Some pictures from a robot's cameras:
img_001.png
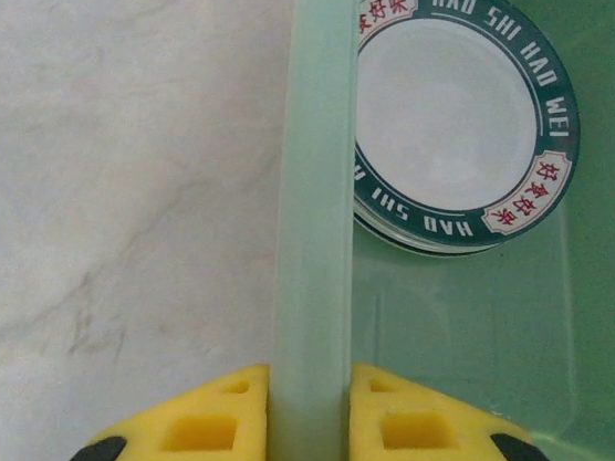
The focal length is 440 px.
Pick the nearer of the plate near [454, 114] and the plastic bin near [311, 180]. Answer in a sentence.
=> Of the plate near [454, 114] and the plastic bin near [311, 180], nearest the camera position is the plastic bin.
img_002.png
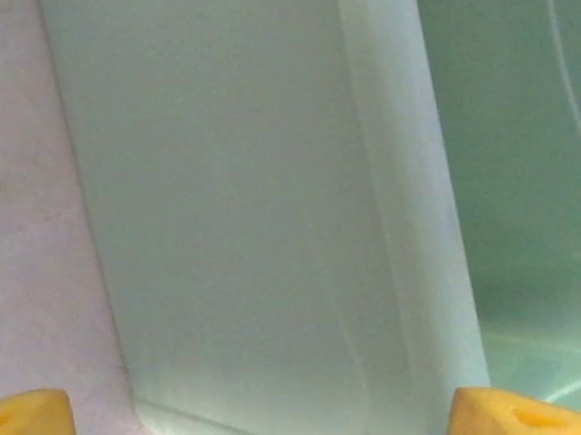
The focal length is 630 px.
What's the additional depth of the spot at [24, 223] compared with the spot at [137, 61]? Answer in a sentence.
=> From the camera, the spot at [24, 223] is more distant than the spot at [137, 61] by 3.8 cm.
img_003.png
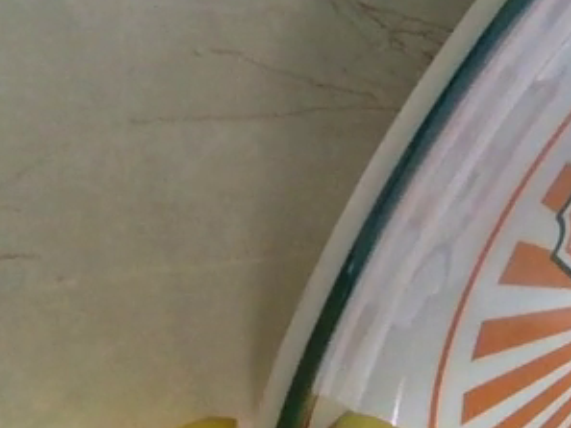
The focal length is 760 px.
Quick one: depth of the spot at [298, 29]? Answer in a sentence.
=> The estimated depth of the spot at [298, 29] from the camera is 7.1 cm.
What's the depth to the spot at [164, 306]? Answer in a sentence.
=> The camera sees the spot at [164, 306] at a depth of 7.8 cm.
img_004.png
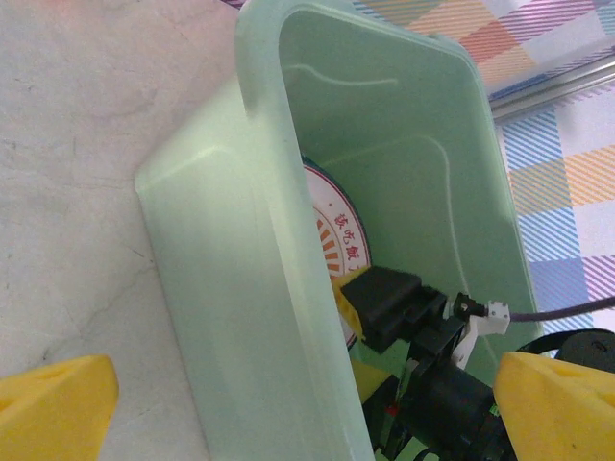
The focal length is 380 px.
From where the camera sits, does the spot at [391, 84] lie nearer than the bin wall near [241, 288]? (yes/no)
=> no
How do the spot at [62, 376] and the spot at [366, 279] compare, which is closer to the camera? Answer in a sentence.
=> Of the two, the spot at [62, 376] and the spot at [366, 279], the one nearest the camera is the spot at [62, 376].
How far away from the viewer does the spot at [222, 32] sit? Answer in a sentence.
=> Relative to the camera, the spot at [222, 32] sits at a depth of 37.6 cm.
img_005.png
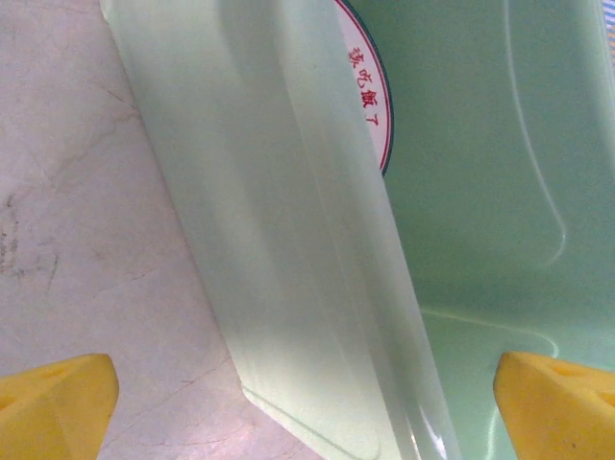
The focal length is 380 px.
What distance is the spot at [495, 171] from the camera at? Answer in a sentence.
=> The photo places the spot at [495, 171] at a depth of 29.4 cm.
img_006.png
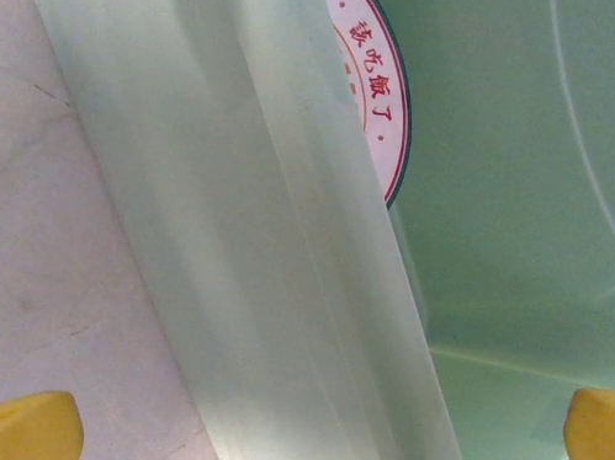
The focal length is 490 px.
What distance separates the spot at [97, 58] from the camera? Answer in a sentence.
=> The camera is separated from the spot at [97, 58] by 18.9 cm.
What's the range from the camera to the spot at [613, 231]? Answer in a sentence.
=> The photo places the spot at [613, 231] at a depth of 27.6 cm.
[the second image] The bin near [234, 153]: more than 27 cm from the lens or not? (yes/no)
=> no
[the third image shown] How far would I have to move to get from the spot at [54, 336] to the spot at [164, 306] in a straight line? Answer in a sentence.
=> The real-world distance between the spot at [54, 336] and the spot at [164, 306] is approximately 1.1 cm.
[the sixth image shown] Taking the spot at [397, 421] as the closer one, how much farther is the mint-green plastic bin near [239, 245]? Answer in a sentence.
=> The front-to-back separation from the spot at [397, 421] back to the mint-green plastic bin near [239, 245] is 4.9 cm.
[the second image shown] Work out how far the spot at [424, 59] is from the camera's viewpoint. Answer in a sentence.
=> The spot at [424, 59] is at a depth of 14.7 cm.
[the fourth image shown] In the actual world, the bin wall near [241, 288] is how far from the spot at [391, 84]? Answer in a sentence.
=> Measured point to point, the bin wall near [241, 288] and the spot at [391, 84] are 19.9 cm apart.
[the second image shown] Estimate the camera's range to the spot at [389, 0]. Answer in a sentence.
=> The depth of the spot at [389, 0] is 14.1 cm.
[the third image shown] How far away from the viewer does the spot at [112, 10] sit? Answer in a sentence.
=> In camera coordinates, the spot at [112, 10] has a depth of 6.1 cm.
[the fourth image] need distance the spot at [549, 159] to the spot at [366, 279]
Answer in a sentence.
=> The Euclidean distance from the spot at [549, 159] to the spot at [366, 279] measures 58.3 cm.
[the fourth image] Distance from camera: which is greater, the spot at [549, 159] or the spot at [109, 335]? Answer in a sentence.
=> For the spot at [549, 159] versus the spot at [109, 335], the deeper object is the spot at [549, 159].
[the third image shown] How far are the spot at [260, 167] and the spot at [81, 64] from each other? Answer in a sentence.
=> The spot at [81, 64] lies at a distance from the spot at [260, 167] of about 2.2 cm.
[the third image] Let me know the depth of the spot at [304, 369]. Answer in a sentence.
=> The camera is separated from the spot at [304, 369] by 7.8 cm.
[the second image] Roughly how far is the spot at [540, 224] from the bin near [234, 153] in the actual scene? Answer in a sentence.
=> In the real scene, the spot at [540, 224] and the bin near [234, 153] are separated by 26.3 cm, point to point.
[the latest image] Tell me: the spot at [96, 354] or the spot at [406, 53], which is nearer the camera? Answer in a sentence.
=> Of the spot at [96, 354] and the spot at [406, 53], the camera is closer to the spot at [96, 354].
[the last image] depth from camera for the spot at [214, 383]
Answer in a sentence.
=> The spot at [214, 383] lies at roughly 21.8 cm from the camera.
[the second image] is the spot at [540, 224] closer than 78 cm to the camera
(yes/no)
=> yes
